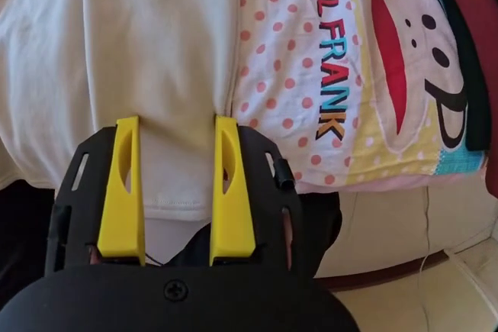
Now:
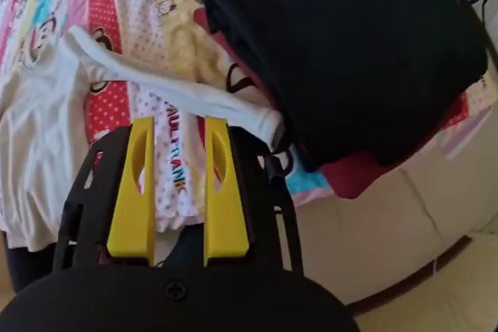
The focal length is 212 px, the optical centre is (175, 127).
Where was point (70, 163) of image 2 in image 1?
[62, 33]
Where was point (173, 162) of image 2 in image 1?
[326, 65]
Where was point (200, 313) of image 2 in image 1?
on the gripper
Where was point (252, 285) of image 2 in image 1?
on the gripper
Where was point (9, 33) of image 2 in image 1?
out of view
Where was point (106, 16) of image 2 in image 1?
out of view
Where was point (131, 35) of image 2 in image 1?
out of view
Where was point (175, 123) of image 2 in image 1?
out of view
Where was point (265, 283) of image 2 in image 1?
on the gripper
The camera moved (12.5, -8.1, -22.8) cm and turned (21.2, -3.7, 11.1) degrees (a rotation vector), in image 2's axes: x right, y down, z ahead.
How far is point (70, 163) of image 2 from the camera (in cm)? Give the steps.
Same point in image 1: (62, 33)
Lens distortion: too large to triangulate
Depth by eye ≈ 44.3 cm
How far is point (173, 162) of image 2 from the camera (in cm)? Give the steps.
Same point in image 1: (326, 65)
Lens distortion: too large to triangulate
Depth by eye ≈ 37.0 cm
